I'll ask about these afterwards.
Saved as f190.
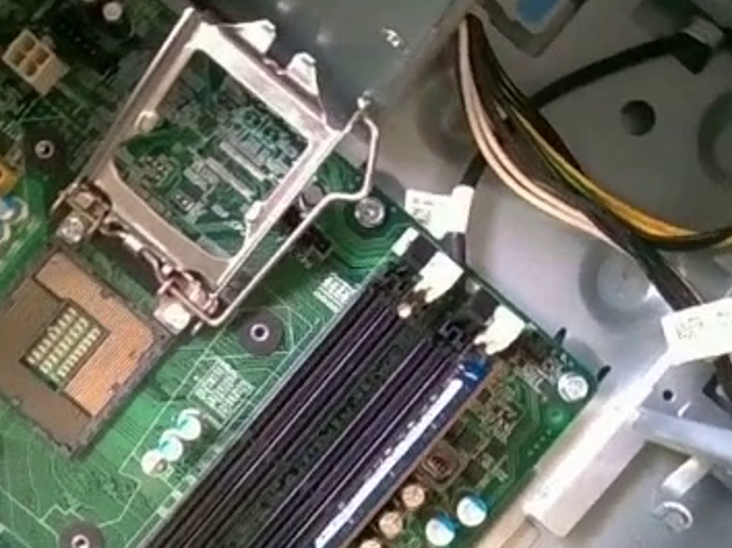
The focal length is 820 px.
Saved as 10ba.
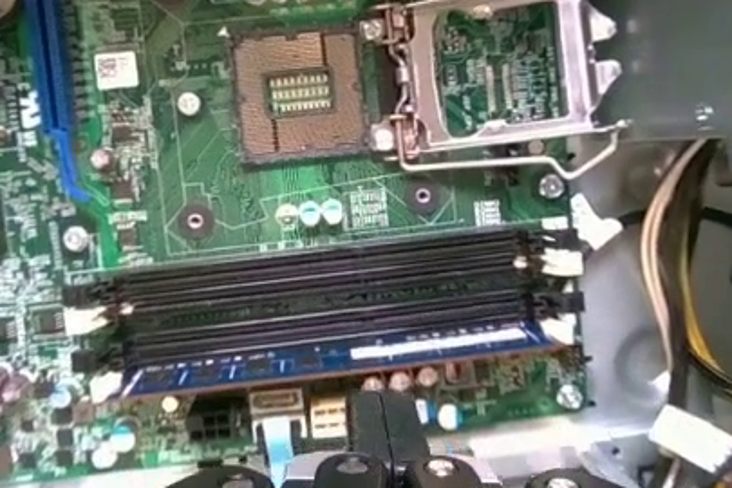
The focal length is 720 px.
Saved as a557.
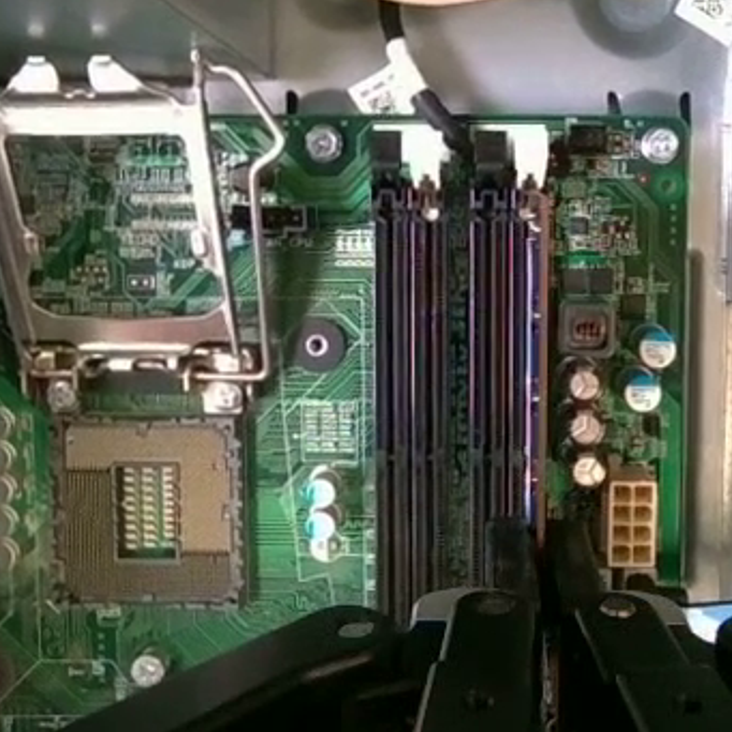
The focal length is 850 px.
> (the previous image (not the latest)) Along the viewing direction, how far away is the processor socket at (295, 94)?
Approx. 9.1in
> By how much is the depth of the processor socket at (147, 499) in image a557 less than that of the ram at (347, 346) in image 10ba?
1.6in
